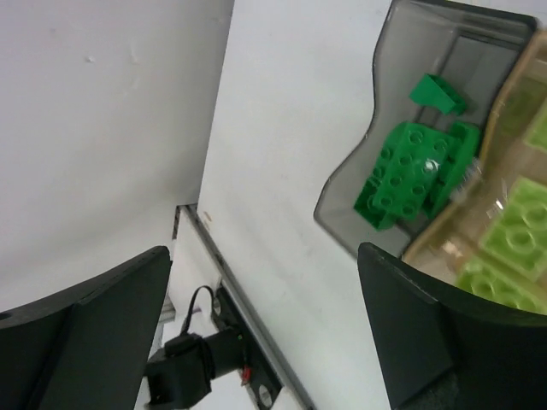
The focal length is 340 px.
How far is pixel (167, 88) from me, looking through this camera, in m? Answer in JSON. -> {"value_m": 0.558}
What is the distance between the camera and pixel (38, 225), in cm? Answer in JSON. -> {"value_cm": 56.8}
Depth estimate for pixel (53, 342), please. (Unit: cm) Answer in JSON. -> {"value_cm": 7.1}
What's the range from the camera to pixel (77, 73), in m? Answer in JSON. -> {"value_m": 0.474}
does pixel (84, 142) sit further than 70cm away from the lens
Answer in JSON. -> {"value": false}
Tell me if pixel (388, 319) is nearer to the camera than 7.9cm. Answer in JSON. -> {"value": false}
